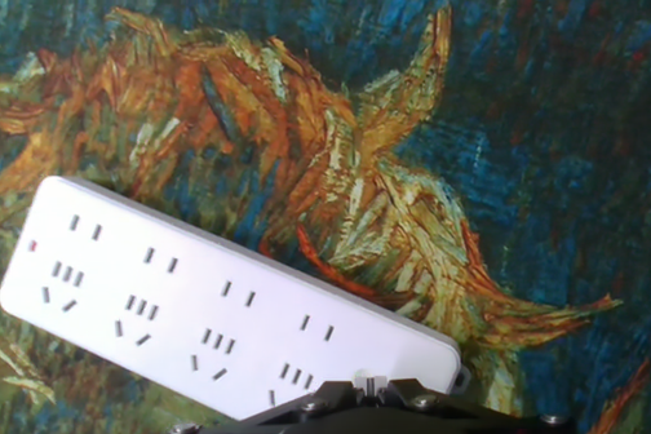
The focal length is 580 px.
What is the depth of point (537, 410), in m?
0.296
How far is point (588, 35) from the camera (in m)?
0.293
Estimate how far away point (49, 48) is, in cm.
32.4
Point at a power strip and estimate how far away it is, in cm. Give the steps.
Pixel: (235, 330)
Opposite edges: (196, 400), (259, 255)
Span in pixels = √((259 − 196)² + (400 − 255)²) = 158 px
Actual span ≈ 7.6 cm
Depth = focal length × actual span / span in pixels = 580 × 7.6 / 158 = 27.9 cm
